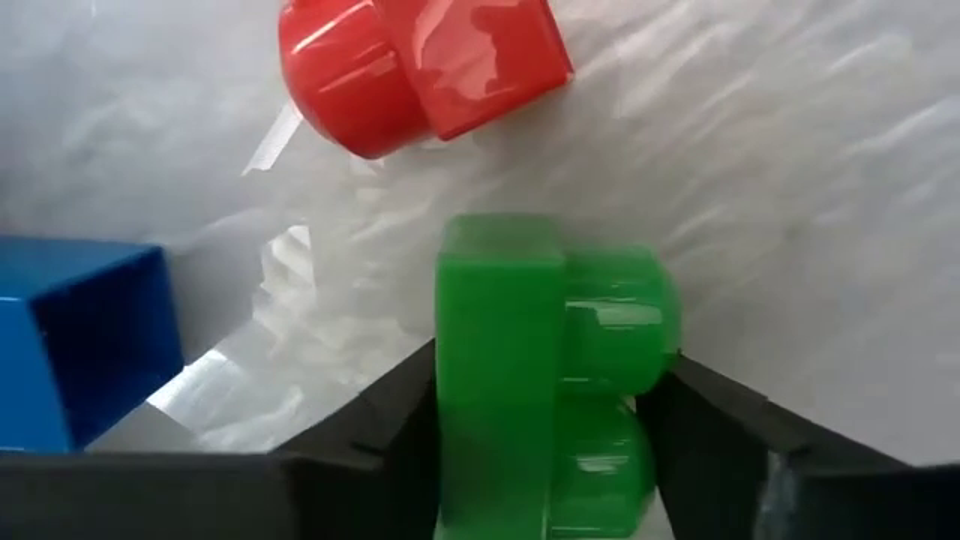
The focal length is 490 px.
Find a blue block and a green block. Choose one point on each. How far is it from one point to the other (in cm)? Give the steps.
Blue block: pixel (92, 354), depth: about 10.2 cm
Green block: pixel (558, 315), depth: about 7.3 cm
Difference in the image plane: about 9.5 cm
Depth difference = 10.2 - 7.3 = 2.9 cm
Distance = sqrt(difference in the image plane^2 + depth difference^2) = sqrt(9.5^2 + 2.9^2) = 9.9 cm
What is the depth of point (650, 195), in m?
0.10
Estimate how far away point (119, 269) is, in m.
0.10
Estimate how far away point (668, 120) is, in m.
0.10
